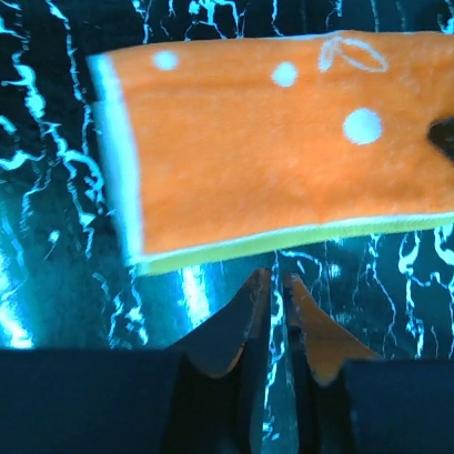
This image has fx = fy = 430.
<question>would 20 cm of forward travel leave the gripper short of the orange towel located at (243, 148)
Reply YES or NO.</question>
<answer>NO</answer>
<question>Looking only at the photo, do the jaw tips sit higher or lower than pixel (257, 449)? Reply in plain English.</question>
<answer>In the photo, the jaw tips appear higher than pixel (257, 449).</answer>
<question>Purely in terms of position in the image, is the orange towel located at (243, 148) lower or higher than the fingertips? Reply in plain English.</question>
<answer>The orange towel located at (243, 148) is higher in the image.</answer>
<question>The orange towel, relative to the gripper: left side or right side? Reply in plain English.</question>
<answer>The lateral correction needed for the orange towel is to the left.</answer>
